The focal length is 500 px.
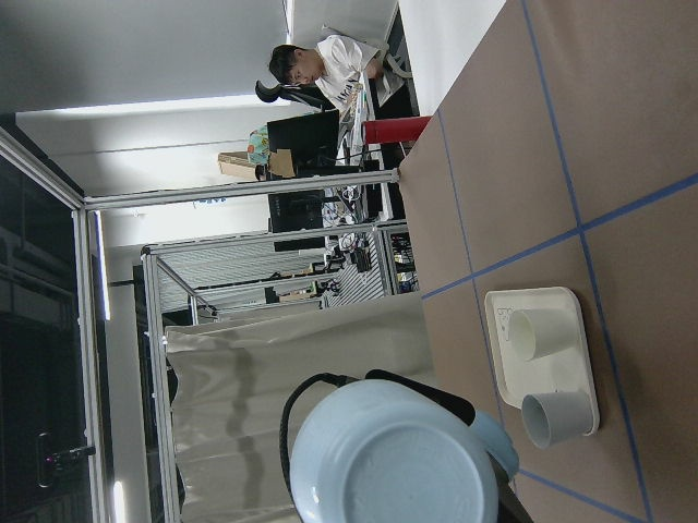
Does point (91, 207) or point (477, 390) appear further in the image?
point (91, 207)

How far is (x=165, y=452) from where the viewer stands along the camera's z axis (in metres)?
1.868

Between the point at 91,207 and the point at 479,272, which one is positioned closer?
the point at 479,272

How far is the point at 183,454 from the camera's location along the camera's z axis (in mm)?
1873

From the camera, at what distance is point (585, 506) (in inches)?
30.92

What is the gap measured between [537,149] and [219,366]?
1.527 meters

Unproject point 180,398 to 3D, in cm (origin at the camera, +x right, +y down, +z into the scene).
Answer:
(-64.8, 52.9, 192.5)

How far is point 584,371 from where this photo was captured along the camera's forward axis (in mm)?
734

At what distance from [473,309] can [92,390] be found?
0.991 meters

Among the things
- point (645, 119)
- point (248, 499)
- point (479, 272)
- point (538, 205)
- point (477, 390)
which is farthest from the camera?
point (248, 499)

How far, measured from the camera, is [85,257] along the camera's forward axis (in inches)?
54.36

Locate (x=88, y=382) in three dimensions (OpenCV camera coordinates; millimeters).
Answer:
(-680, 321, 1311)

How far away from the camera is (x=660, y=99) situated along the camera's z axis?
54.5 centimetres

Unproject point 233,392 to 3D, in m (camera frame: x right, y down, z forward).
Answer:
(-0.450, 0.515, 1.952)

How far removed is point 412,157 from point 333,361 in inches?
36.85

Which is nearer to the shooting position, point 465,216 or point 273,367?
point 465,216

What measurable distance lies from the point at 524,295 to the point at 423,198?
0.537 m

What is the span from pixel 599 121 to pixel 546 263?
0.245m

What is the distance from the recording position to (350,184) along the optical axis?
1.516 meters

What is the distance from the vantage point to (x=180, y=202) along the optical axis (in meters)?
1.457

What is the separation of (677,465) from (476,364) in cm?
56.6

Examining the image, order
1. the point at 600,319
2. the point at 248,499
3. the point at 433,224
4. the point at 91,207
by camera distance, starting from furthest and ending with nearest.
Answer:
the point at 248,499
the point at 91,207
the point at 433,224
the point at 600,319

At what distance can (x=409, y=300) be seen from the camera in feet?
6.680
